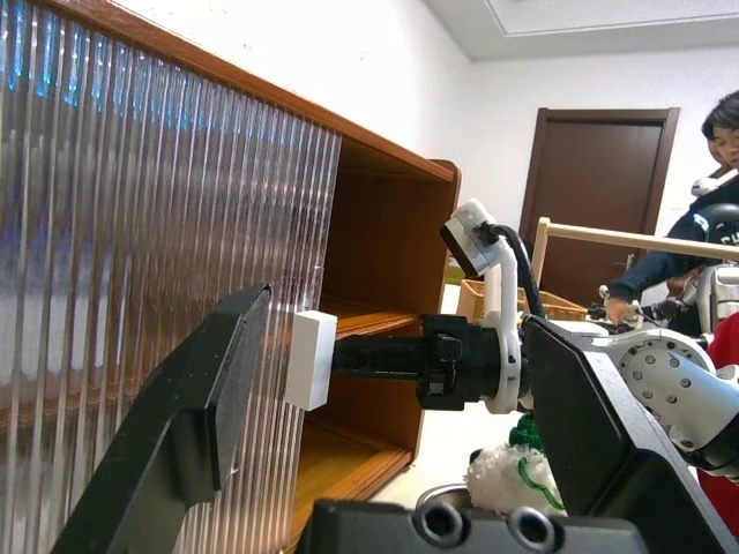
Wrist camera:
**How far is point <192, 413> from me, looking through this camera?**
2.8in

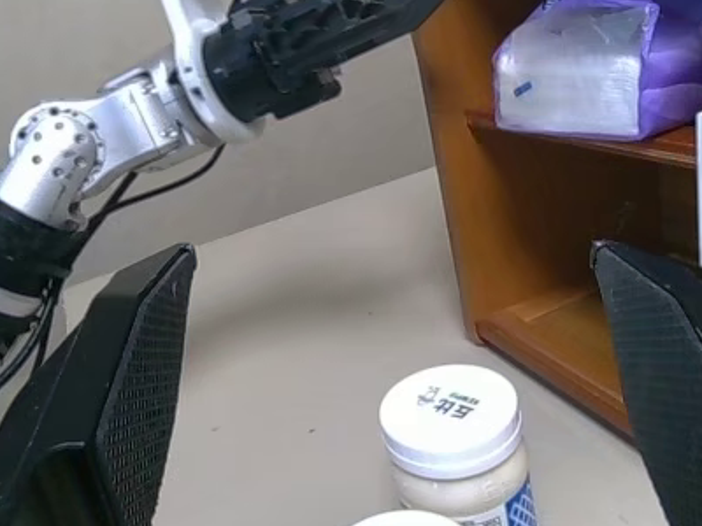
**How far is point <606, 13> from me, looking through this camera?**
11.7in

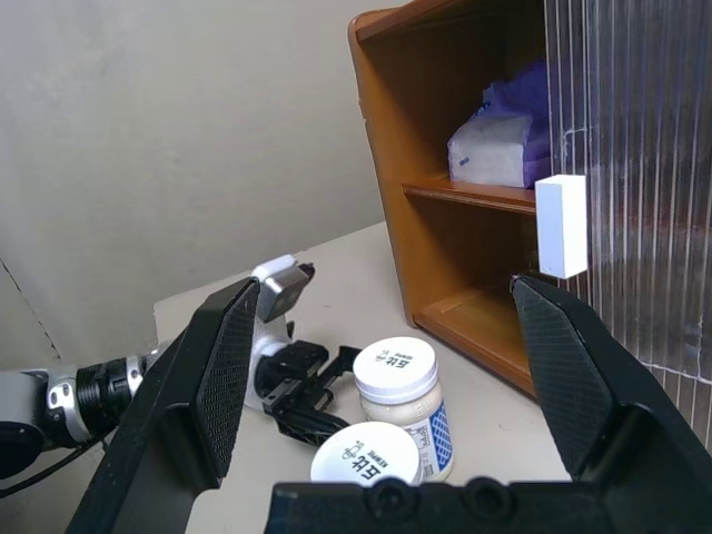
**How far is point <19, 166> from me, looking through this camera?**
30.4in

